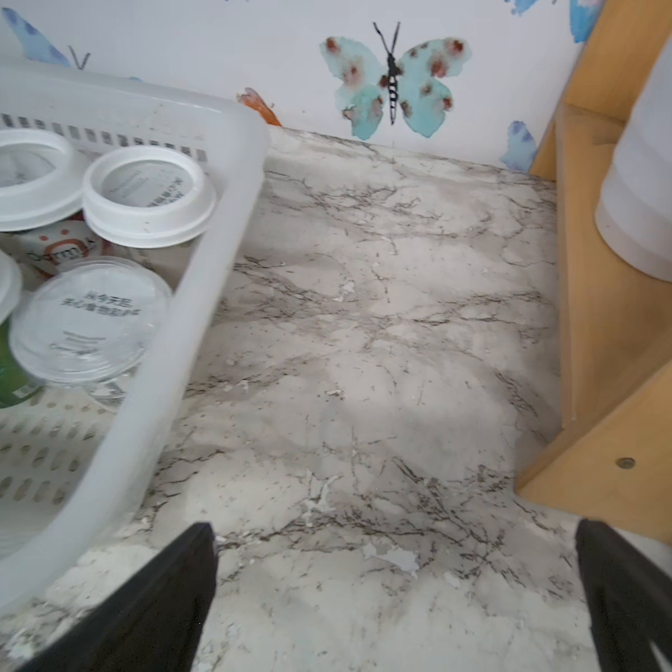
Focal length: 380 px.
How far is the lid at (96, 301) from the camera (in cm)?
19.1
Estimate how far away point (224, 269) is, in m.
0.177
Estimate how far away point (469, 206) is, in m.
0.400
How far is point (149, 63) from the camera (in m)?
0.410
